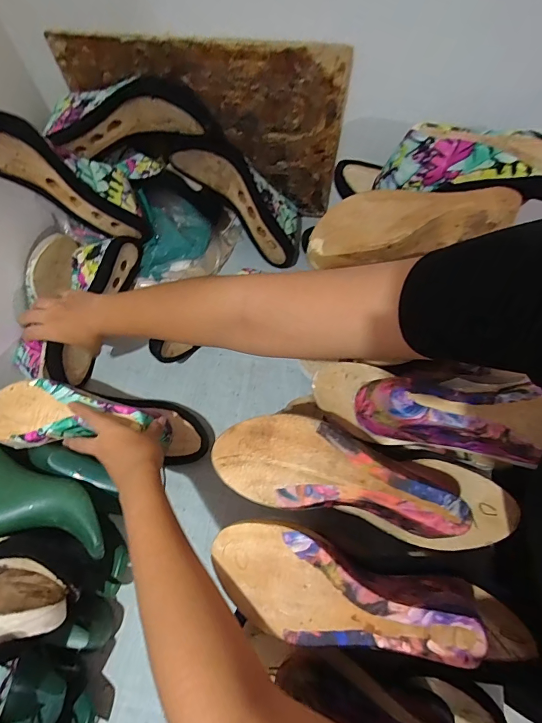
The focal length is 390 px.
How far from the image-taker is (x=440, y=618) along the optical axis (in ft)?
0.902

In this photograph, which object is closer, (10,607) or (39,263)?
(10,607)

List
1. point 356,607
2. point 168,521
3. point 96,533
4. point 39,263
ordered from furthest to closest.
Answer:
point 39,263 → point 96,533 → point 168,521 → point 356,607

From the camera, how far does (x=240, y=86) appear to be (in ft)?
1.644

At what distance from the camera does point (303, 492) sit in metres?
0.308

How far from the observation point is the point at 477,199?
0.418 meters

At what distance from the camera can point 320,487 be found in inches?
12.13

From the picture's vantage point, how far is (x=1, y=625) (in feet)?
1.051

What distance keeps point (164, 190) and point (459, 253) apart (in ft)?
1.571

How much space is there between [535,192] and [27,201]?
25.18 inches

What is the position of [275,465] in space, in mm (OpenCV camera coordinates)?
(3, 87, 315)

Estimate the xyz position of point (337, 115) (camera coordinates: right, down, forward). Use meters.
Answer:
(0.086, -0.320, 0.522)

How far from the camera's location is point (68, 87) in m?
0.537

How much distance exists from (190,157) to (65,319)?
303mm

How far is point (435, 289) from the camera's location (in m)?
0.278

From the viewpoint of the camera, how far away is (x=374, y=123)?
544mm

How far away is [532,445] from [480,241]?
0.635 ft

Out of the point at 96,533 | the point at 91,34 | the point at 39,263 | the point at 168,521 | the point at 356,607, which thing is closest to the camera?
the point at 356,607

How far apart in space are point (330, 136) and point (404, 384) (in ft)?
1.288

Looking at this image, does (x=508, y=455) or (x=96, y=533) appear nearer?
(x=508, y=455)

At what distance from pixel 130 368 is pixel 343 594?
0.437 meters

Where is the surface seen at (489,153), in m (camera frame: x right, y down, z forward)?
(0.247, -0.233, 0.456)

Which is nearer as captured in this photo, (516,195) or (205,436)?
(516,195)
